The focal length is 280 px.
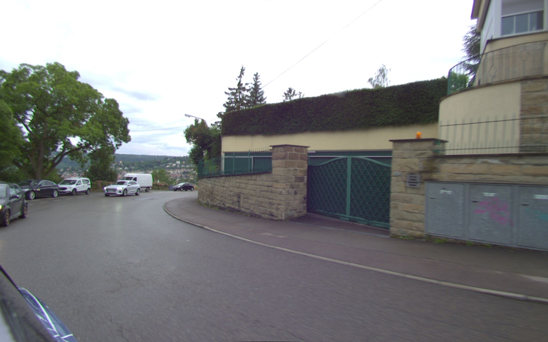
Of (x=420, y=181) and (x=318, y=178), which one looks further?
(x=318, y=178)

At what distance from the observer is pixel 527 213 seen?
5533 mm

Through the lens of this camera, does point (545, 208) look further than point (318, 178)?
No

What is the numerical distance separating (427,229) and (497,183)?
5.47ft

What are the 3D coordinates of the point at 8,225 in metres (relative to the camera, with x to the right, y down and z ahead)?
(-9.22, 1.90, 10.05)

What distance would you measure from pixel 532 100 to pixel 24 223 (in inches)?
705

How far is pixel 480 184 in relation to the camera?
6.00m

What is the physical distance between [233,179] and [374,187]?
7.06m

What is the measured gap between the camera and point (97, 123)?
3603 centimetres

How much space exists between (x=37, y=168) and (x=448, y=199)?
39.5 meters

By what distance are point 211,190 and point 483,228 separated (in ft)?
42.9

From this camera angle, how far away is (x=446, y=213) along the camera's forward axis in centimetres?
637

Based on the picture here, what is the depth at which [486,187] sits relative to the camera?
5.96 m

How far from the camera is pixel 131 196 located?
3033cm

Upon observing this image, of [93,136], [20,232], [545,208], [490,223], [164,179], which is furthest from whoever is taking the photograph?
[164,179]

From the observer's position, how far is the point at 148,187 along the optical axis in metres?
42.3

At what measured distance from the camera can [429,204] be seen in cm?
660

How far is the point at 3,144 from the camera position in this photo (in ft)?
65.7

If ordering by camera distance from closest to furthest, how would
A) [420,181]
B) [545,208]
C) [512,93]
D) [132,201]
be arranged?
[545,208]
[420,181]
[512,93]
[132,201]

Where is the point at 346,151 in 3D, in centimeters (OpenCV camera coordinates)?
(366, -87, 1354)

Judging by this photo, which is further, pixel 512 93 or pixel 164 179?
pixel 164 179

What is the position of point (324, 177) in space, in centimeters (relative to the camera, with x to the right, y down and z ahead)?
(199, 27, 1032)

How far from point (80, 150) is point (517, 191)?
4248 centimetres
